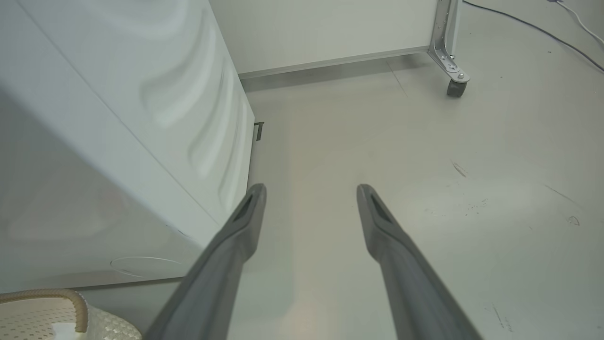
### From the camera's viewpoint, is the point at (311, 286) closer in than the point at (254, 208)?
No.

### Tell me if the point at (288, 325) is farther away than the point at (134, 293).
No.

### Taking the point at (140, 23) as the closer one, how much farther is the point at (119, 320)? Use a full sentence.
The additional distance from the camera to the point at (119, 320), beyond the point at (140, 23), is 81 millimetres.

